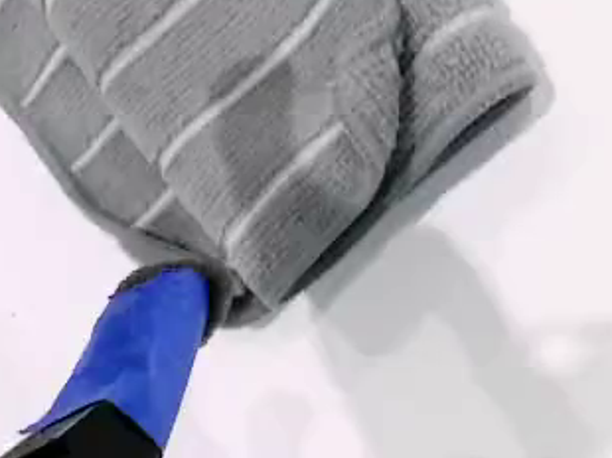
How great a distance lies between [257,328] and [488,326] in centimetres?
6.3

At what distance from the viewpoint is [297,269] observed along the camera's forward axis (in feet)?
0.689

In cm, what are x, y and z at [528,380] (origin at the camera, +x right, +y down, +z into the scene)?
(5.2, 3.5, 21.4)

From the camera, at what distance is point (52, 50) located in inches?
9.05

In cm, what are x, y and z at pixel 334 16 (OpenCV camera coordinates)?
(0.6, -4.5, 18.7)

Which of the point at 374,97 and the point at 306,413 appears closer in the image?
the point at 374,97

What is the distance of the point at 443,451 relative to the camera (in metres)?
0.227

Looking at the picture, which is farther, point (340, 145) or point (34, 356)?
point (34, 356)

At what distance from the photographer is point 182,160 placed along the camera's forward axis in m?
0.212

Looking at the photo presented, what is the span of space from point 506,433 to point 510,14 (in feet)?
0.323

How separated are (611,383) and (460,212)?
5.0cm

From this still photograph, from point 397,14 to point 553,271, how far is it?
6.8 centimetres

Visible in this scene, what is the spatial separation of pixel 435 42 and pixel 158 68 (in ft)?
0.217

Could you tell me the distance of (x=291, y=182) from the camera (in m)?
0.200

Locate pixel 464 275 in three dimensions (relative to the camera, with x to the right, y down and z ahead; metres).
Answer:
(0.037, 0.011, 0.213)

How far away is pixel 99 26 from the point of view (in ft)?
0.682

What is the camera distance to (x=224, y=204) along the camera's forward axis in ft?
0.689

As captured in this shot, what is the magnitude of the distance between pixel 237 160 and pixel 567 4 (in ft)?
0.259

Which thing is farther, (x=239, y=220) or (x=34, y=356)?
(x=34, y=356)

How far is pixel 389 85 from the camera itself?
0.183 m

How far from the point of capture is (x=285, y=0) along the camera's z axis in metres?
0.190
